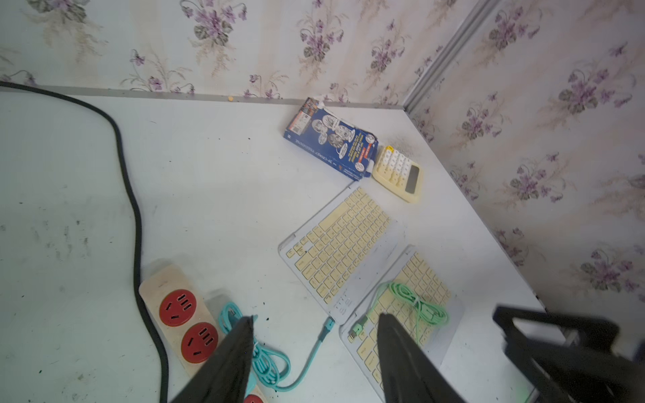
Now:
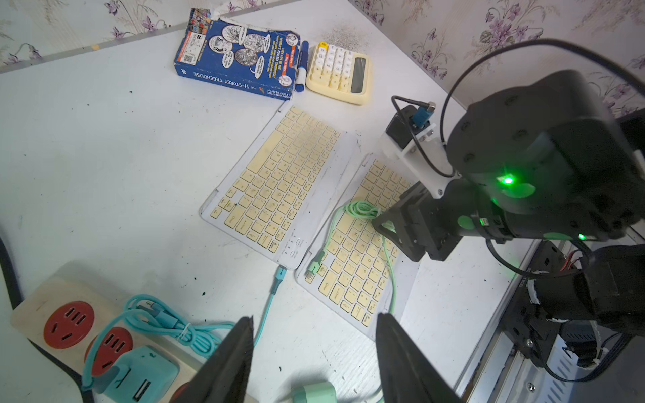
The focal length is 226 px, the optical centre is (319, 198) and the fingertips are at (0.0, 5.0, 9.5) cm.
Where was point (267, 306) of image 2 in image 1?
[313, 351]
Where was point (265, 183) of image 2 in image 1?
[330, 242]
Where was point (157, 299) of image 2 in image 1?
[239, 311]
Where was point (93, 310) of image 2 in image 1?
[196, 302]
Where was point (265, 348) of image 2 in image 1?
[305, 389]
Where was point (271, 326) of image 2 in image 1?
[314, 370]
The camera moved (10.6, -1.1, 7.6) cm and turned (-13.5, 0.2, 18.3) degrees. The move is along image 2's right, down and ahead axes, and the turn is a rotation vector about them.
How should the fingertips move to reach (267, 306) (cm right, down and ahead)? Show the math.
Match in image 1: (313, 351)
Lens distortion: small
With the camera's turn undone = (313, 351) rotated by (13.5, -0.2, -18.3) degrees = (348, 279)
Parallax in x = 348 - 267 = 81 px
Pixels from centre = 348 - 319 = 29 px
Depth = (focal length * move right - pixels from centre * move ahead) / parallax = (226 * 10.6 - 29 * 7.6) / 81 = (2395.6 - 220.4) / 81 = 2175.2 / 81 = 26.9 cm
Right of the camera ≈ -6.2 cm
Down from the camera ≈ 12.1 cm
From the fingertips = (right, down, depth) - fingertips = (-6.2, 12.1, 26.9) - (0.0, 5.0, 9.5) = (-6.2, 7.1, 17.4) cm
Between the fingers? no
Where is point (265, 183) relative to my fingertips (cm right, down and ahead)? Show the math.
Match in image 1: (330, 242)
Lens distortion: small
With the camera's turn undone = (330, 242) rotated by (13.5, -0.2, -18.3) degrees = (334, 184)
Parallax in x = 334 - 265 = 69 px
Pixels from centre = 334 - 319 = 15 px
Depth = (focal length * move right - pixels from centre * move ahead) / parallax = (226 * 10.6 - 15 * 7.6) / 69 = (2395.6 - 114) / 69 = 2281.6 / 69 = 33.1 cm
Right of the camera ≈ -7.8 cm
Down from the camera ≈ -2.1 cm
From the fingertips = (right, down, depth) - fingertips = (-7.8, -2.1, 33.1) - (0.0, 5.0, 9.5) = (-7.8, -7.1, 23.6) cm
Between the fingers? no
